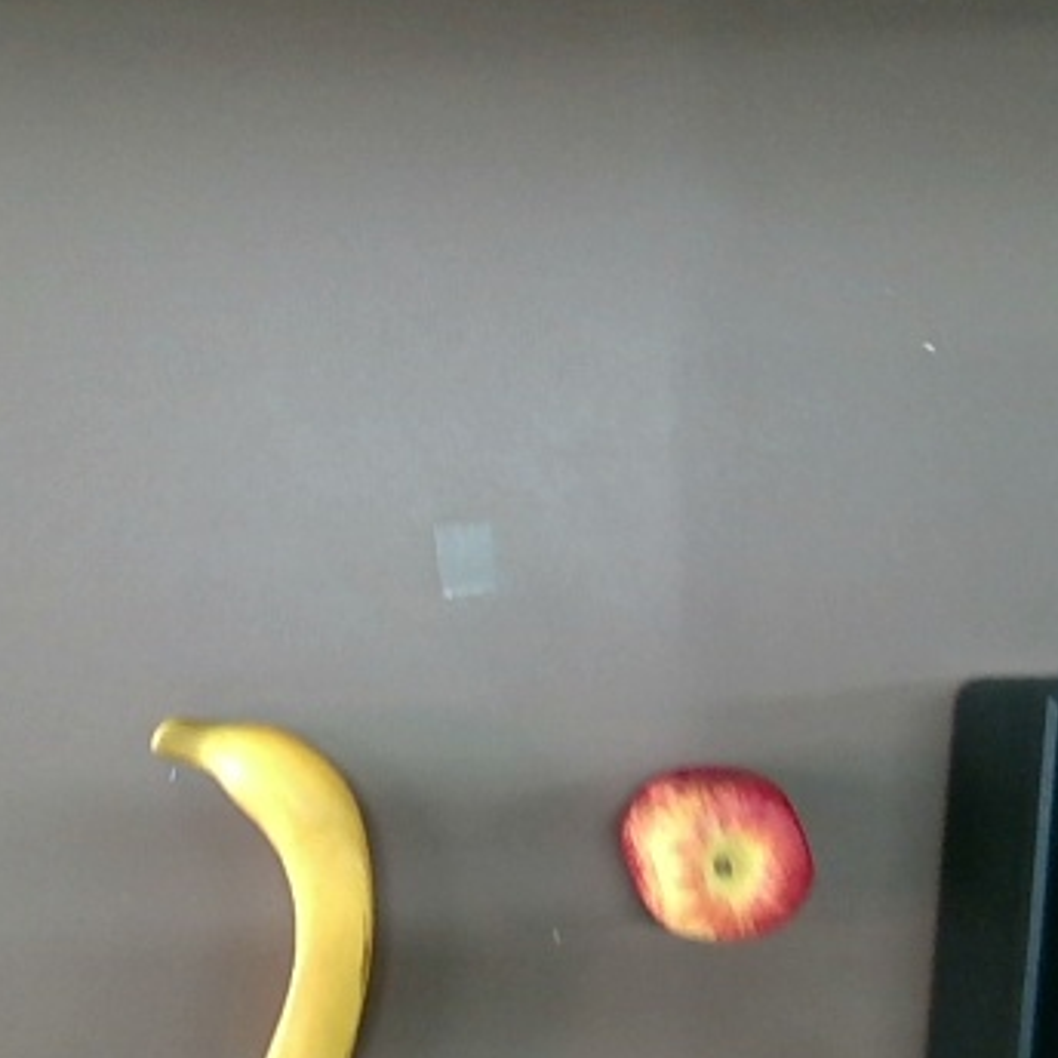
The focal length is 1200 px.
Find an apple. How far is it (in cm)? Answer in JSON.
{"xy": [715, 844], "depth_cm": 46.0}
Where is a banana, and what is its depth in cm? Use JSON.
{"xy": [284, 785], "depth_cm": 48.9}
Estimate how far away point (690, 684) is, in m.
0.513
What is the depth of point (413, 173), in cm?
50.4
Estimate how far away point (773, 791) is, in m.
0.465
